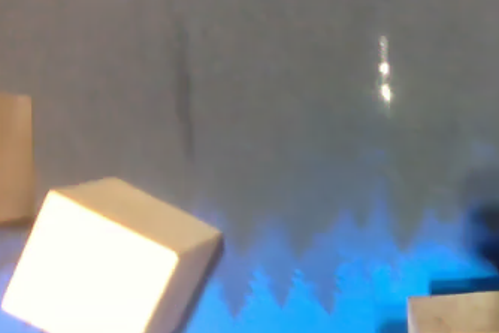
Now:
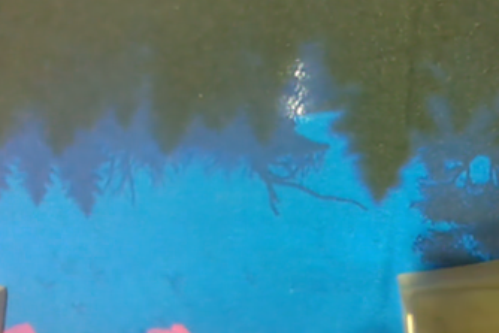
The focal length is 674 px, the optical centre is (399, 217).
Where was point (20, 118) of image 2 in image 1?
[261, 227]
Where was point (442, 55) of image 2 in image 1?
out of view
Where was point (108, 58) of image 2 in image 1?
[341, 162]
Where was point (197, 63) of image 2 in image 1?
[428, 158]
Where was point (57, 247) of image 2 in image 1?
out of view
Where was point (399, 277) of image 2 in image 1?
out of view
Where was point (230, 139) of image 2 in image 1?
[464, 231]
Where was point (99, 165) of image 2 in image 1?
[338, 266]
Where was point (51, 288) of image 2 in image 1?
out of view
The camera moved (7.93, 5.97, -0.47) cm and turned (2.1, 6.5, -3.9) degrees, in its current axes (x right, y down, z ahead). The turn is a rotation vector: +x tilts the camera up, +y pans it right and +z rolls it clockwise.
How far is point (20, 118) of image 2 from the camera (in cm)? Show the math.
Match in image 1: (261, 227)
Lens distortion: small
Corrected for the turn = (261, 227) rotated by (-2.1, -6.5, 3.9) degrees = (178, 240)
Disparity in x = 178 - 20 = 158 px
Pixels from centre = 178 - 399 = -221 px
Depth = (focal length * move right - pixels from centre * move ahead) / disparity = (674 * 7.93 - (-221) * (-0.47)) / 158 = (5344.82 - 103.87) / 158 = 5240.95 / 158 = 33.2 cm
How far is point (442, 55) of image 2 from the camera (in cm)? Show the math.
Match in image 1: out of view, so can't triangulate
Depth by eye: about 34.8 cm
